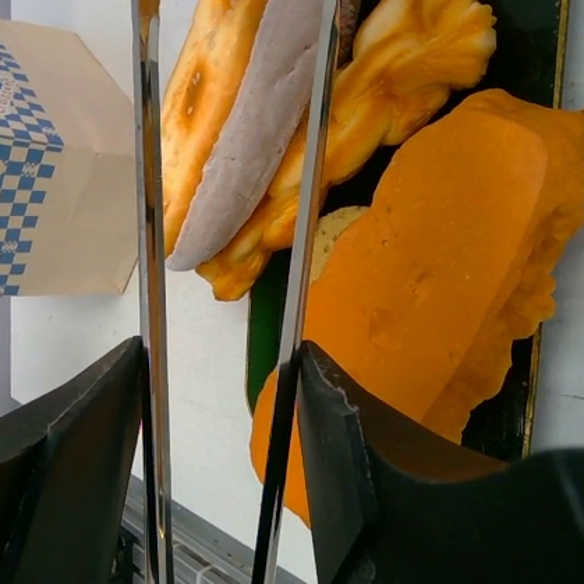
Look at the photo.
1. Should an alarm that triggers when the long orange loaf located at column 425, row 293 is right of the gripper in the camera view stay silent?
No
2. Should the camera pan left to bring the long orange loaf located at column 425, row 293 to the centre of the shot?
No
